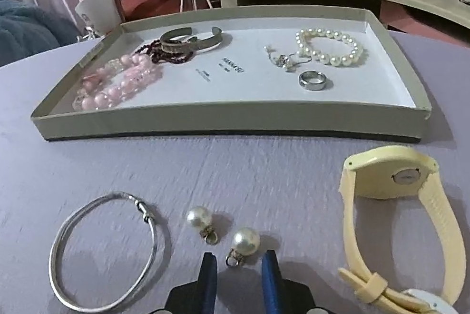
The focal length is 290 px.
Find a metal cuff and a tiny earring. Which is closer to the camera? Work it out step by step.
Metal cuff: pixel (193, 44), depth ≈ 26.5 cm
Tiny earring: pixel (199, 216), depth ≈ 14.0 cm
Comparison: 14.0 < 26.5
Answer: tiny earring
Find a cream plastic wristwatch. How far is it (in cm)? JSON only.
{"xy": [384, 173], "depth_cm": 11.9}
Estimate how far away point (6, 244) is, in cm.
15.2
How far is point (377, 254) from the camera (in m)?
0.125
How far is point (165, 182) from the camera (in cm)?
16.8
